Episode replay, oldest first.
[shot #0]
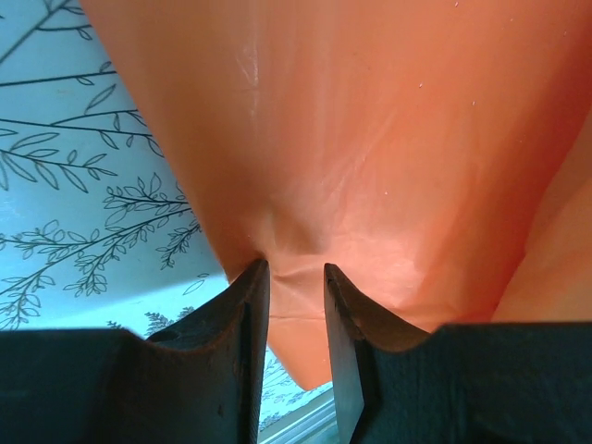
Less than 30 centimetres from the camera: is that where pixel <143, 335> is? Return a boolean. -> True
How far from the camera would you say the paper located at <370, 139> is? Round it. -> About 13 centimetres.
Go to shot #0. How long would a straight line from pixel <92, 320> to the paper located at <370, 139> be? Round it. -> About 12 centimetres.
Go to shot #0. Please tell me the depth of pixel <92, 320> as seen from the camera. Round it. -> About 12 centimetres.
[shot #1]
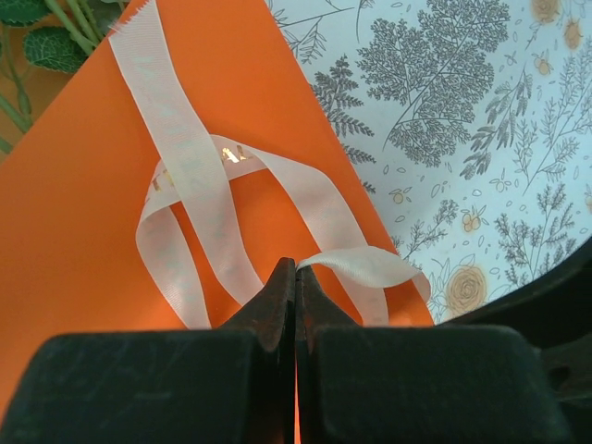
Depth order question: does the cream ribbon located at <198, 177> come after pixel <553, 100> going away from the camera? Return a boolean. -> False
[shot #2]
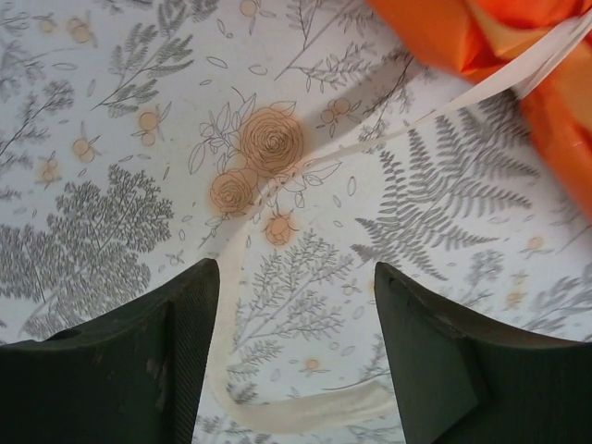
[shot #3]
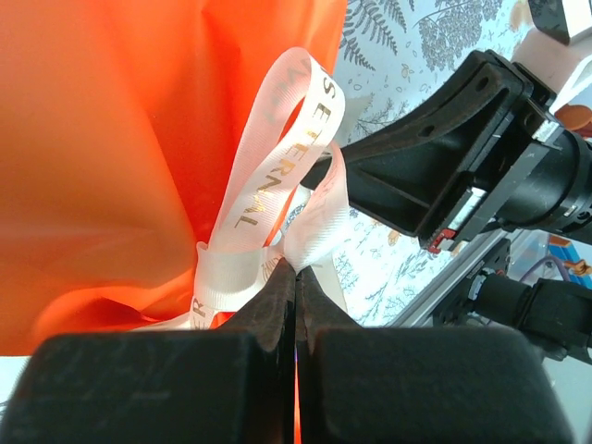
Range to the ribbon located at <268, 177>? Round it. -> About 15 centimetres.
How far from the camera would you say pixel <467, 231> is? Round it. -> About 20 centimetres.
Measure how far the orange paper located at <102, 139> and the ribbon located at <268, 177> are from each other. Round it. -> About 7 centimetres.
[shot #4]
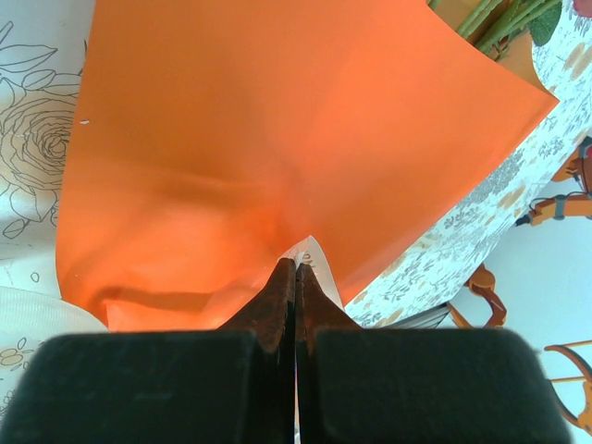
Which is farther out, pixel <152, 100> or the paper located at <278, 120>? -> The paper located at <278, 120>.
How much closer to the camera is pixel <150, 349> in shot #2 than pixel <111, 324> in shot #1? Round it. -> 8 centimetres.
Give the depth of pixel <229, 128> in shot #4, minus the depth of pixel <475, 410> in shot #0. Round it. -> 13 centimetres.
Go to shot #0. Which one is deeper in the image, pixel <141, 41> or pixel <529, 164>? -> Pixel <529, 164>.
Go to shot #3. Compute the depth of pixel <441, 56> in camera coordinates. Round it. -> About 33 centimetres.
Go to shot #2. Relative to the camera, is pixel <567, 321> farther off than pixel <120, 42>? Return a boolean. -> True
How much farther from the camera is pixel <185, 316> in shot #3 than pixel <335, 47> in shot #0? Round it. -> 7 centimetres.
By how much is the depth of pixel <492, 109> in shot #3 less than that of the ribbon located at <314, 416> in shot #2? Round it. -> 11 centimetres.
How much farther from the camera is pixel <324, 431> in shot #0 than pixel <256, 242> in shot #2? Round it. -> 18 centimetres.
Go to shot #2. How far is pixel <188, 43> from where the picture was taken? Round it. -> About 21 centimetres.
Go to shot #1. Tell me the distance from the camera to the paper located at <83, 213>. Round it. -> About 15 centimetres.
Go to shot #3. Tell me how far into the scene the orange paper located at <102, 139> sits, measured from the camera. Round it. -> About 14 centimetres.
